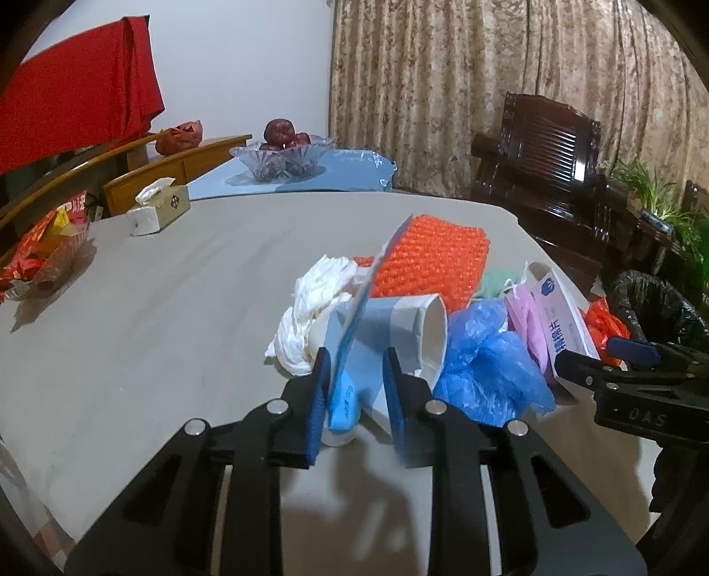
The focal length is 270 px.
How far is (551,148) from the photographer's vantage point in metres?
1.24

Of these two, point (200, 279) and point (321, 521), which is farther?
point (200, 279)

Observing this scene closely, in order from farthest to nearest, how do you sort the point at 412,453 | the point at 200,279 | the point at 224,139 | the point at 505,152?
the point at 505,152, the point at 224,139, the point at 200,279, the point at 412,453

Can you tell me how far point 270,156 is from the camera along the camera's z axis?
52.8cm

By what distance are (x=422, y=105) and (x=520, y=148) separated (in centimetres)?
86.7

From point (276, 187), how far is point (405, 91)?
6.316ft

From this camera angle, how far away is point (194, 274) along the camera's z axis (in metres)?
0.29

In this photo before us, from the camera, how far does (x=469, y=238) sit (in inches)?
8.12

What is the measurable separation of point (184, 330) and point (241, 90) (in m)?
1.88

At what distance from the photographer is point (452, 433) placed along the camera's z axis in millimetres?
65

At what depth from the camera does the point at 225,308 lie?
241 millimetres

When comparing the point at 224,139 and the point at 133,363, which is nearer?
the point at 133,363

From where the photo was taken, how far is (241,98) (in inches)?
54.04

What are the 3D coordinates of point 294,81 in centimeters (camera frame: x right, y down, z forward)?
(-50.3, -167.2, 166.3)

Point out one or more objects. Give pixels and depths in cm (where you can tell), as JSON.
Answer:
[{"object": "tabletop", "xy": [155, 310], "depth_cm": 23.3}, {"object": "blue card", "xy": [350, 328]}, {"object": "paper cup", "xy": [421, 332], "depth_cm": 12.7}]

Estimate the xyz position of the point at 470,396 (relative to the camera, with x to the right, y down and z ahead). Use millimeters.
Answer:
(64, 60, 137)

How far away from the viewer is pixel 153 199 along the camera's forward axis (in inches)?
14.81

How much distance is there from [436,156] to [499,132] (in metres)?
0.57
